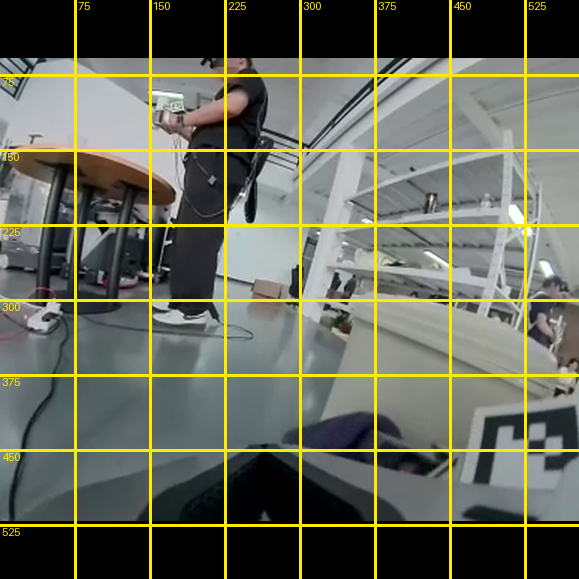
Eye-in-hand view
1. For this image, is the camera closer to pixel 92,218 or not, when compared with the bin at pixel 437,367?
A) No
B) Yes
A
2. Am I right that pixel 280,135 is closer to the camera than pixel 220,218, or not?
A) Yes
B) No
B
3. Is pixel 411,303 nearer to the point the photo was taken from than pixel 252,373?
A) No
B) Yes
B
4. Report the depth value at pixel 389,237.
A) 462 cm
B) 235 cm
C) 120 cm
B
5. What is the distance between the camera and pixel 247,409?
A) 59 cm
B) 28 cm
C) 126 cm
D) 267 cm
A
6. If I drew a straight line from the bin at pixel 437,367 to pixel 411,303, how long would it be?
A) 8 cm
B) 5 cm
A
